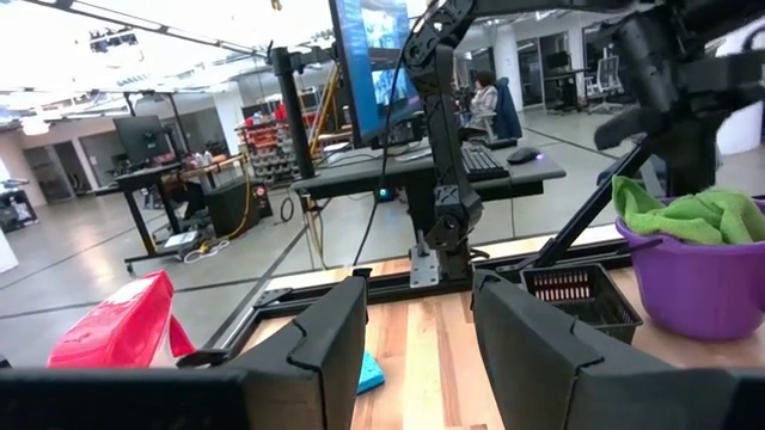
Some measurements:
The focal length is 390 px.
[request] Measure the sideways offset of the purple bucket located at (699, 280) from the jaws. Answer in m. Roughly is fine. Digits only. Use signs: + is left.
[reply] -0.31
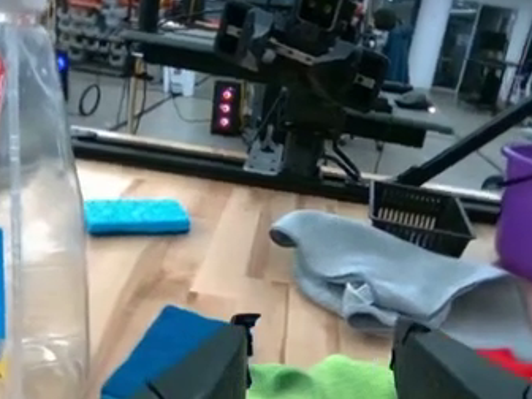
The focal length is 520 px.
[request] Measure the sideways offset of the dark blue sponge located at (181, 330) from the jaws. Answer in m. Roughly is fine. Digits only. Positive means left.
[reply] 0.08
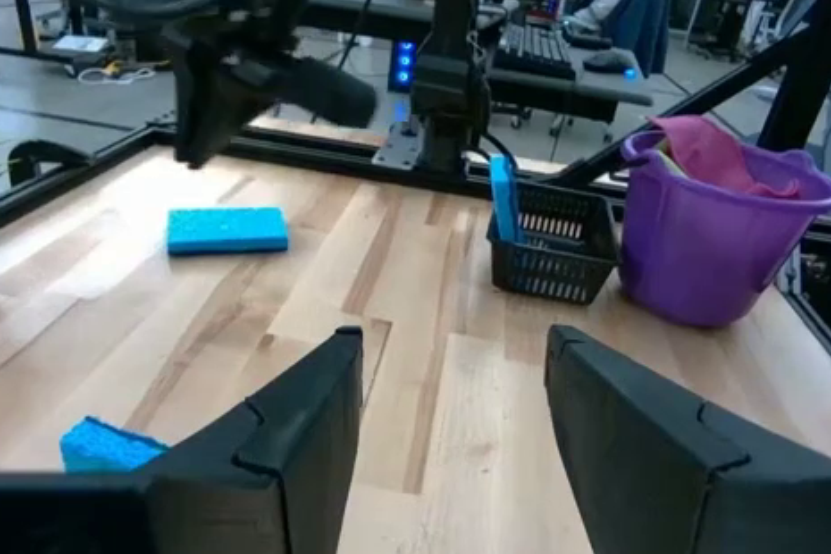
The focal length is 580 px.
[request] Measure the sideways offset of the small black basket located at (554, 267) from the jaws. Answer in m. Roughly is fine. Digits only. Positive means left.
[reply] -0.11
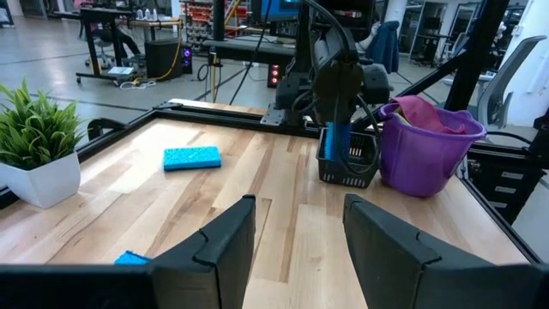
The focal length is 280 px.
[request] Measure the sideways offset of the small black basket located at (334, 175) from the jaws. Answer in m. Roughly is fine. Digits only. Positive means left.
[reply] -0.09
